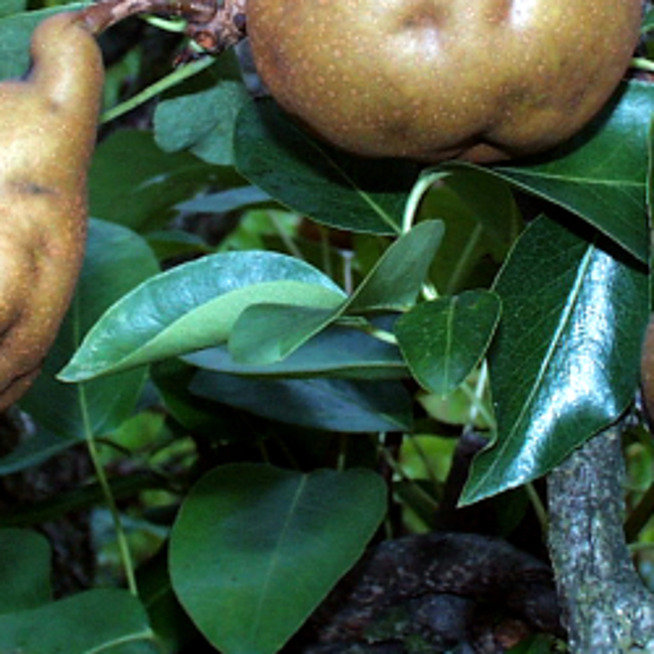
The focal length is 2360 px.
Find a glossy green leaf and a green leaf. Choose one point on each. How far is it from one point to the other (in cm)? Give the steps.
Glossy green leaf: pixel (558, 354), depth ~ 46.9 cm
Green leaf: pixel (194, 309), depth ~ 43.1 cm
Difference in the image plane ~ 7.1 cm
Depth difference = 46.9 - 43.1 = 3.8 cm
Straight-line distance = sqrt(difference in the image plane**2 + depth difference**2) = sqrt(7.1**2 + 3.8**2) = 8.1 cm
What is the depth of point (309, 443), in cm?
63.6
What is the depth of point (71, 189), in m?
0.421
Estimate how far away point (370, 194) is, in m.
0.507
